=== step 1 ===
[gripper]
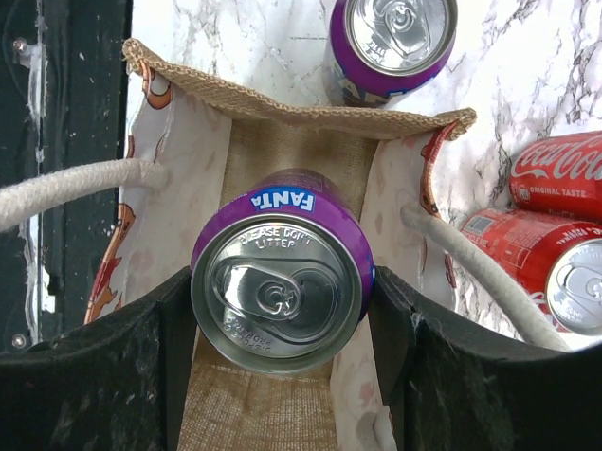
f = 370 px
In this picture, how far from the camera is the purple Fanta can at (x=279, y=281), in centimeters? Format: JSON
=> {"answer_cm": 11.6}
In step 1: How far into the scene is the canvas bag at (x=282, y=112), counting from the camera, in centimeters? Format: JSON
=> {"answer_cm": 14.7}
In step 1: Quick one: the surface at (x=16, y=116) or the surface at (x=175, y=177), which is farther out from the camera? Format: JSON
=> {"answer": "surface at (x=16, y=116)"}
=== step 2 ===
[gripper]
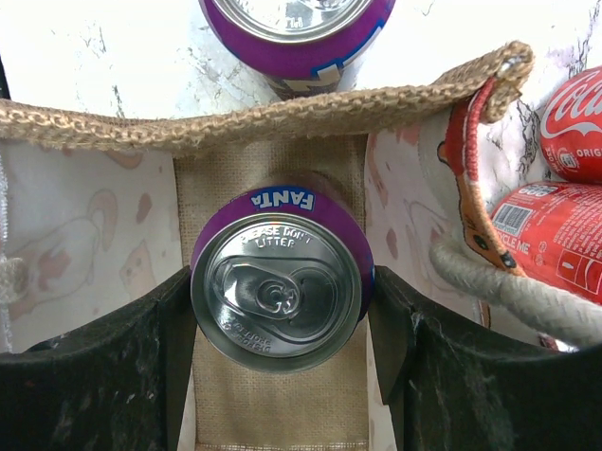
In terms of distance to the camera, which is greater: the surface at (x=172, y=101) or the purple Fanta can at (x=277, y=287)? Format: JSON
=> {"answer": "surface at (x=172, y=101)"}
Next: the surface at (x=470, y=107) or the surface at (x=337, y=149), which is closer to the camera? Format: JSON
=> {"answer": "surface at (x=470, y=107)"}
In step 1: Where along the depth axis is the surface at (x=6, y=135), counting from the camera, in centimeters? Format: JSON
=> {"answer_cm": 29.4}
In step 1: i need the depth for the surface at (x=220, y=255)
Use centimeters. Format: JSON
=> {"answer_cm": 11.8}
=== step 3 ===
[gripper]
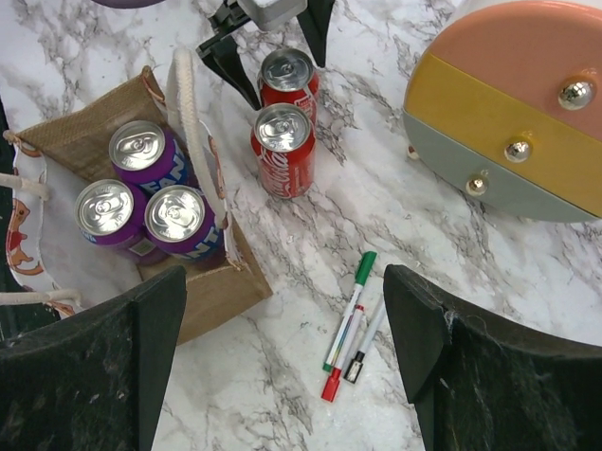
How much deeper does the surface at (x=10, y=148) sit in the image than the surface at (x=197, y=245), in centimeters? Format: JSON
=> {"answer_cm": 14.6}
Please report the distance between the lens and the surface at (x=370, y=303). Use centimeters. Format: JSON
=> {"answer_cm": 42.0}
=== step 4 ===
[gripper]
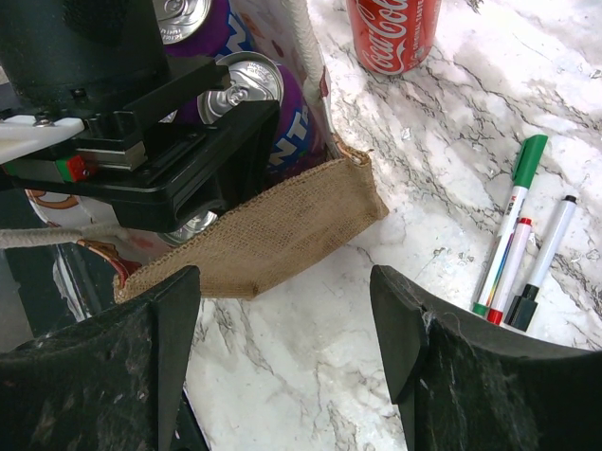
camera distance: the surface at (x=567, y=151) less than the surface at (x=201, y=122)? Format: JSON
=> {"answer": false}
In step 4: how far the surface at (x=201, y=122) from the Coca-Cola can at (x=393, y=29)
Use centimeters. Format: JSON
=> {"answer_cm": 14.2}
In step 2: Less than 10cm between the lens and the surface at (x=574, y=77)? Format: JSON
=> {"answer": false}
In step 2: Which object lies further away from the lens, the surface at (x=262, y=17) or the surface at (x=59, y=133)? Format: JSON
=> {"answer": "surface at (x=262, y=17)"}
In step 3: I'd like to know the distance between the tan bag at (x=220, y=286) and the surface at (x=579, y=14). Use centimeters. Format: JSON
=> {"answer_cm": 30.7}
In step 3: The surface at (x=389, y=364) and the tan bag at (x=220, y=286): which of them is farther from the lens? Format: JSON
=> {"answer": "surface at (x=389, y=364)"}
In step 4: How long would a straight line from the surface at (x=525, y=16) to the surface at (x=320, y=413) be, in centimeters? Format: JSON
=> {"answer_cm": 35.8}
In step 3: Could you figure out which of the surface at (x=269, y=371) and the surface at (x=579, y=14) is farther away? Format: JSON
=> {"answer": "surface at (x=269, y=371)"}
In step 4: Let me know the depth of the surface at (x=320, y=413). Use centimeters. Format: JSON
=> {"answer_cm": 29.7}
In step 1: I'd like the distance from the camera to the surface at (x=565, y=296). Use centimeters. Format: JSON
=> {"answer_cm": 19.7}
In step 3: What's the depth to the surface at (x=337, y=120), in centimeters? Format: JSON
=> {"answer_cm": 49.1}
